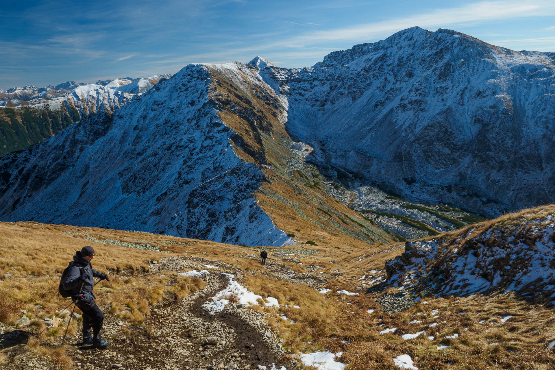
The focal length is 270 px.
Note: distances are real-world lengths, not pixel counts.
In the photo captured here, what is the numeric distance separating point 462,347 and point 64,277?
14.7m

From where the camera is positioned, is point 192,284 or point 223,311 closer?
point 223,311

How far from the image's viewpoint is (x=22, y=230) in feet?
94.9

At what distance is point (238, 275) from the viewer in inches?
879

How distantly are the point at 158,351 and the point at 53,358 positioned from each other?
330 centimetres

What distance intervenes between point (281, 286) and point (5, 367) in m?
16.4

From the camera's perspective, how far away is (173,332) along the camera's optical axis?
1212cm

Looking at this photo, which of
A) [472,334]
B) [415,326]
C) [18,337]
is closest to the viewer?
[18,337]

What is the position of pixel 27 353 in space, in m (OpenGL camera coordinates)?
(-7.63, -5.15, -8.27)

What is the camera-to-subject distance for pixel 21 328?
30.8ft

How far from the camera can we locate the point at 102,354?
372 inches

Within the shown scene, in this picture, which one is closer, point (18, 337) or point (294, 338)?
point (18, 337)

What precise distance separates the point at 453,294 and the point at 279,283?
1230 centimetres

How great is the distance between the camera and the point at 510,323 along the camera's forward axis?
11250mm

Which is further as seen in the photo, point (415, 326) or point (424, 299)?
point (424, 299)

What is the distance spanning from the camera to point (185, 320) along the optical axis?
530 inches

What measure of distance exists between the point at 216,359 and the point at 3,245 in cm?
1759

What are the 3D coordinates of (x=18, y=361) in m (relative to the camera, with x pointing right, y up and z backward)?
(-7.58, -5.17, -7.96)

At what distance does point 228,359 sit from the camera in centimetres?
1063

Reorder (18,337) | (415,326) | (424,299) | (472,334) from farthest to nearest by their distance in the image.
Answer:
(424,299), (415,326), (472,334), (18,337)

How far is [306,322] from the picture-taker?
15.0 m

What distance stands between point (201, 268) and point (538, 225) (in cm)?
2304

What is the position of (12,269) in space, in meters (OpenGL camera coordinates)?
(-13.44, -4.27, -13.77)
